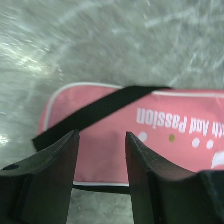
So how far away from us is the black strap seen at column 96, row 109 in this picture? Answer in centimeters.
Maybe 17.1 centimeters.
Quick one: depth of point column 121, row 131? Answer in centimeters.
Looks like 18.2 centimeters.
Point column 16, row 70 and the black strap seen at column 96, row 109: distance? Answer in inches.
3.3 inches or so.
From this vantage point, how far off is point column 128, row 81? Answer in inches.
That's 8.5 inches.
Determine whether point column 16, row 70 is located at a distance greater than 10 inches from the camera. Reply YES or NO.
NO
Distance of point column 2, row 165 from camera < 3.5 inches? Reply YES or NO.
NO
